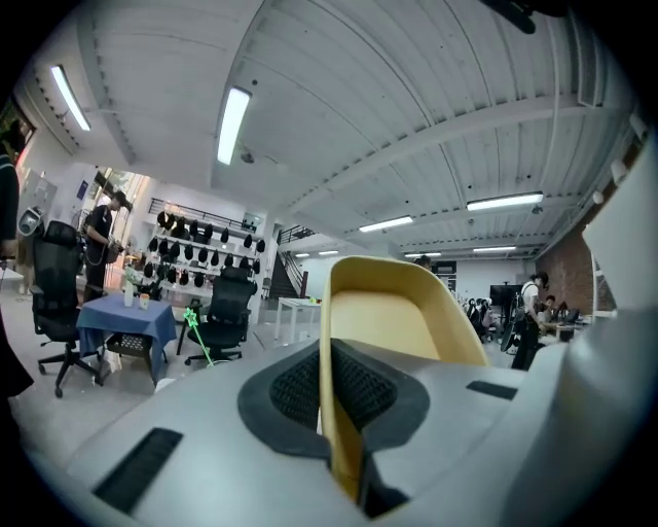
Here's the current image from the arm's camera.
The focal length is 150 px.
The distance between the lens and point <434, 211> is 115.8 in.
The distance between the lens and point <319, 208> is 147.2 in.
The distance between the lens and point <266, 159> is 84.6 in.
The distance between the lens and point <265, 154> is 80.9 in.
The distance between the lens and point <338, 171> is 91.7 in.
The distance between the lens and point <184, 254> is 81.8 in.
